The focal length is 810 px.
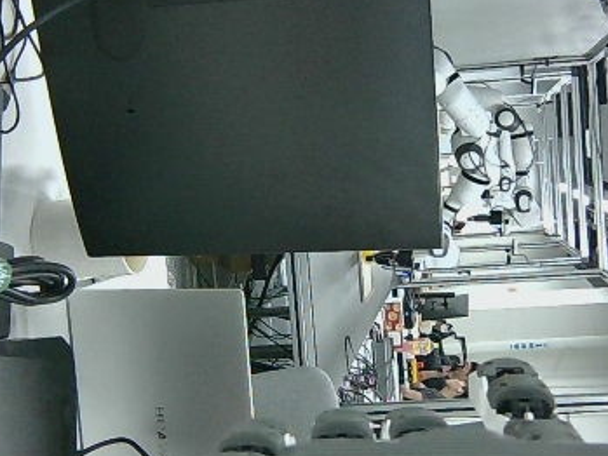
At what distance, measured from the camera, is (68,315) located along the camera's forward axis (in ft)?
2.787

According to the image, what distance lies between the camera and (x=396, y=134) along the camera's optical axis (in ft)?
2.227

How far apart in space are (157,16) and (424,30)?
0.726 feet

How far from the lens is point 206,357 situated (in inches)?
32.67

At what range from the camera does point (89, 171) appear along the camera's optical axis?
75.6 cm

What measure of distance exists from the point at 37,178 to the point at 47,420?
26.0 centimetres

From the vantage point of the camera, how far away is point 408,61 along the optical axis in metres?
0.654

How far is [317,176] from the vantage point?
2.320 feet

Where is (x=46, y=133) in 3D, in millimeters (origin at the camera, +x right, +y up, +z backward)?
(-277, 102, -897)

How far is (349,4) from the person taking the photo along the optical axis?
645 mm

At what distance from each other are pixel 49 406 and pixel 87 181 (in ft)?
0.678

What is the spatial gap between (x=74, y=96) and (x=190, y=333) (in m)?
0.259

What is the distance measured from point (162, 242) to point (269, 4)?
9.67 inches

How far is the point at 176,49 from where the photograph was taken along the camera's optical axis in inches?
27.20

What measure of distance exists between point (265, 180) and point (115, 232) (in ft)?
0.531

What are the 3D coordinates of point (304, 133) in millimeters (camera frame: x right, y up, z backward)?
(0, 81, -694)

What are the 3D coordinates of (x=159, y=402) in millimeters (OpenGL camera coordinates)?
(-147, -179, -840)

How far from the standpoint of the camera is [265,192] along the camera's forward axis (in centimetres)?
72.3
